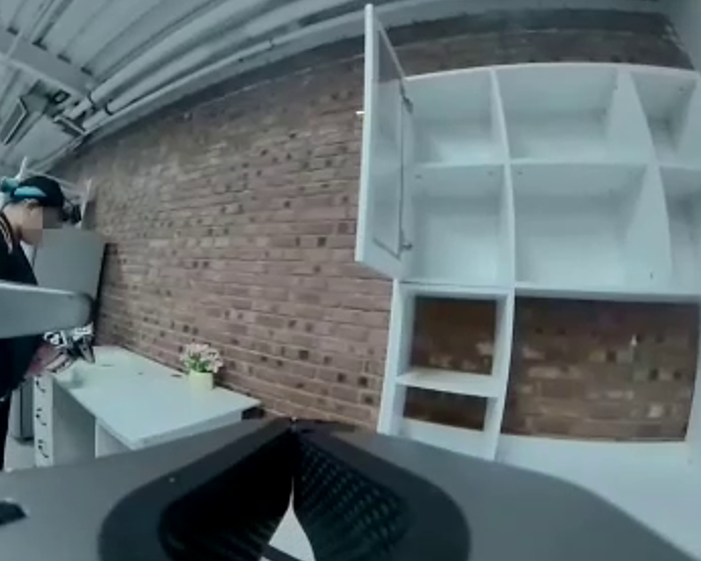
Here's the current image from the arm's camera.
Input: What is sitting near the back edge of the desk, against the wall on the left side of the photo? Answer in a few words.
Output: a small pot of pink flowers
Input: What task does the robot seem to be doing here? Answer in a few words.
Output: opening or closing a cabinet door
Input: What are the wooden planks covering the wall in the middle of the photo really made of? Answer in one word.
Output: brick
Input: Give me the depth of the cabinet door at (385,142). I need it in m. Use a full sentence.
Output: The camera depth at the cabinet door at (385,142) is 0.66m.
